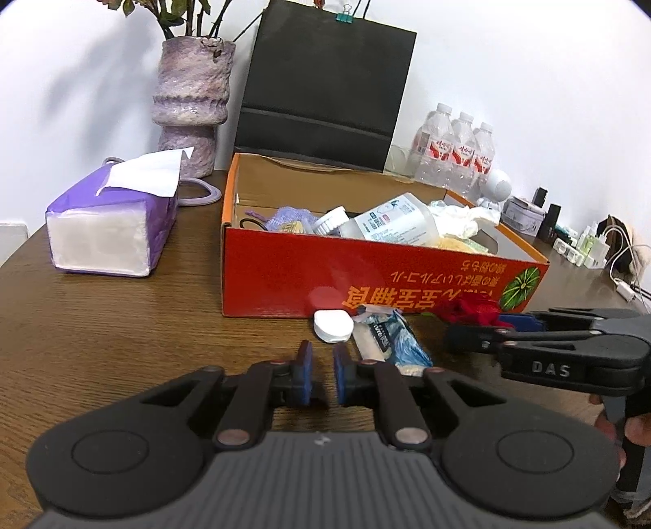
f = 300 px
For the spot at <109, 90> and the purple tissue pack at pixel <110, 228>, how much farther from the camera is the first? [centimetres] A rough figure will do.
roughly 22 cm
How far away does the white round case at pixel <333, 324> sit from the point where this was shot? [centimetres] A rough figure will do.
roughly 21 cm
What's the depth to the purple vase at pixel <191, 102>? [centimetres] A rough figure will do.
roughly 38 cm
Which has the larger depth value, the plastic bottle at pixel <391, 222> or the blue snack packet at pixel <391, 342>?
the plastic bottle
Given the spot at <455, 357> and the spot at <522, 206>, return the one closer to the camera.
the spot at <455, 357>
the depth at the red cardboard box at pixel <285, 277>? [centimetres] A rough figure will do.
roughly 20 cm
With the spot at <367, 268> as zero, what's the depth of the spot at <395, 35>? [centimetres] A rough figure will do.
roughly 17 cm
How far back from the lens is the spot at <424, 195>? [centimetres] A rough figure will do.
roughly 45 cm
